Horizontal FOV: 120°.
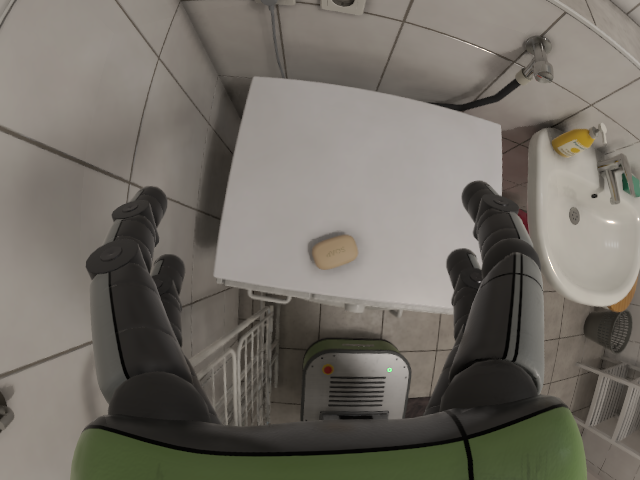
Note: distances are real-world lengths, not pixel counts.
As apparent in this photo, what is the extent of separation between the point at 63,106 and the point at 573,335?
2.423 m

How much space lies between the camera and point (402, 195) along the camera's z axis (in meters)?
0.597

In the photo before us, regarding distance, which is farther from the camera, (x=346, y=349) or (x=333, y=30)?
(x=346, y=349)

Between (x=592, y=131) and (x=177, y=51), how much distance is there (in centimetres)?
95.9

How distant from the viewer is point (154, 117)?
1.593 ft

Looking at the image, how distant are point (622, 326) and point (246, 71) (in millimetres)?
2614

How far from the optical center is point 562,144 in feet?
1.898

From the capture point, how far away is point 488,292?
0.063 meters

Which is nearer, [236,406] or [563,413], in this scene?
[563,413]

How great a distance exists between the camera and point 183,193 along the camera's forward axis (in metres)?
0.669

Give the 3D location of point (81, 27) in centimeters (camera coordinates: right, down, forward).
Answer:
(-30.4, -27.1, 23.5)

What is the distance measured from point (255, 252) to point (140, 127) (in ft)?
1.058

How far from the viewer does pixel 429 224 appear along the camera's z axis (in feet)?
1.953

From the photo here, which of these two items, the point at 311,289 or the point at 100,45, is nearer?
the point at 100,45

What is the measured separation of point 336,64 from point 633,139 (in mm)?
862

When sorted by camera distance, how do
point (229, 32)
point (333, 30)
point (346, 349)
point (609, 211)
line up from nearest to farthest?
point (333, 30) → point (229, 32) → point (609, 211) → point (346, 349)

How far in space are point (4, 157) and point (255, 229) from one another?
45.3 cm

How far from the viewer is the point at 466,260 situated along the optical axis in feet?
0.440

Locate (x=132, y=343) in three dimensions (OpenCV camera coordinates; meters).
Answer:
(-0.034, 0.019, 0.046)

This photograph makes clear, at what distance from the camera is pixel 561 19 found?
305 millimetres

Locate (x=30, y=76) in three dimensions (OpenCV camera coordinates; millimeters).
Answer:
(-309, -175, 185)

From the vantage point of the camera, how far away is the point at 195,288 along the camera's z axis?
780mm

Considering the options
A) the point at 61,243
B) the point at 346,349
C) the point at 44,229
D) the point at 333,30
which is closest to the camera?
the point at 44,229
